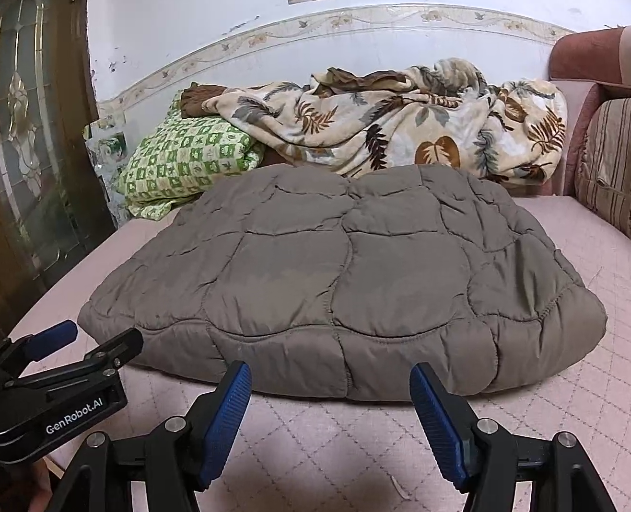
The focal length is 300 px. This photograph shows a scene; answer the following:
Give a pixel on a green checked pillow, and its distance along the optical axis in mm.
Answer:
(181, 163), 714 mm

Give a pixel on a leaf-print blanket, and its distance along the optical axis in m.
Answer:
(397,120), 0.646 m

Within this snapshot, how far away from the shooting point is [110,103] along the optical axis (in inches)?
40.10

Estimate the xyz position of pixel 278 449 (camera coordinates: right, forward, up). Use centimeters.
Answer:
(-2.9, 18.2, -14.1)

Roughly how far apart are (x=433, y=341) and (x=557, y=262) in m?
0.129

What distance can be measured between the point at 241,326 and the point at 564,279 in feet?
0.775

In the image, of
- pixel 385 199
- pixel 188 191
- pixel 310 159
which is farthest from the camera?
pixel 188 191

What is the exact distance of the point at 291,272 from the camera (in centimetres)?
21.5

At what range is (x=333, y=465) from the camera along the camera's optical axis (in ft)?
0.542

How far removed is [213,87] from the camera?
84.4cm

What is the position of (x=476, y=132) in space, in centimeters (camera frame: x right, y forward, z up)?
(36.3, 56.4, 29.5)

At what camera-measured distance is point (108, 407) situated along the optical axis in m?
0.103

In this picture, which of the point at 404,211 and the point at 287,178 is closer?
the point at 404,211

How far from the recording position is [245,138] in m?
0.681

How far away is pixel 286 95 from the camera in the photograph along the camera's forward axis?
0.766 metres

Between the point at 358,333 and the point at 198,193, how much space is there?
0.785 meters

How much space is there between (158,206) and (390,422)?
87.5 centimetres

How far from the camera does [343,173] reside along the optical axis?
2.243 feet

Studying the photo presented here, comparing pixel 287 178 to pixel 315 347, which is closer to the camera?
pixel 315 347
